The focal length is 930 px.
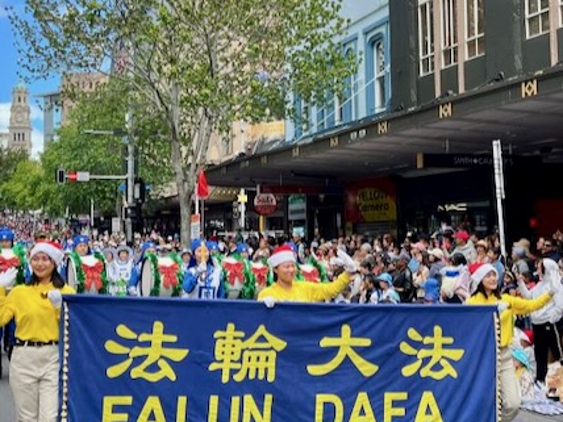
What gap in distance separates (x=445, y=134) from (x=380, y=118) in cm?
151

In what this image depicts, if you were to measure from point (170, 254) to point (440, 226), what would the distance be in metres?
14.5

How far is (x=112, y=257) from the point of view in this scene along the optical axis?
652 inches

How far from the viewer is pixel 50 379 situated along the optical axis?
6868 mm

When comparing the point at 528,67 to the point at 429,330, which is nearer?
the point at 429,330

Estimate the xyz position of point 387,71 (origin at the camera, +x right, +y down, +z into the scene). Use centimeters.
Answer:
(345, -456, 3026)

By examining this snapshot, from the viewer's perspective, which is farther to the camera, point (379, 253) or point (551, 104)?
point (379, 253)

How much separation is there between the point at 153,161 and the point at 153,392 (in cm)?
4327

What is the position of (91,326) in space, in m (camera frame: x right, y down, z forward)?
(-1.43, 0.87, 7.02)

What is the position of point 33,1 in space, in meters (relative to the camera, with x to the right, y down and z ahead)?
(-7.20, -6.07, 26.56)

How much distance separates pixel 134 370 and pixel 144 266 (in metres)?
7.78

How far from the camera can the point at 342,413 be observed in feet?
24.6

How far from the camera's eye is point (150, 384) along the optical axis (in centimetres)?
710

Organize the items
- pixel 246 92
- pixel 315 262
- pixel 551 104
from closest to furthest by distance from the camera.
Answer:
pixel 315 262
pixel 551 104
pixel 246 92

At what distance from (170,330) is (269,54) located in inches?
825

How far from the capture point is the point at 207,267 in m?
15.0

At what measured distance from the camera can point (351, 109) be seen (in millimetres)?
33307

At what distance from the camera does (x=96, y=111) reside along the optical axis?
39.0 meters

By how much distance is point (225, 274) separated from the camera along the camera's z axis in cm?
1486

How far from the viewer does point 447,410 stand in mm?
7793

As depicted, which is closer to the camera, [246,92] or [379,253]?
[379,253]

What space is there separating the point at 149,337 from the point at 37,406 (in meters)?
0.96

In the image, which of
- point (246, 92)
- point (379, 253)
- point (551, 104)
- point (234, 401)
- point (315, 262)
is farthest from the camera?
point (246, 92)
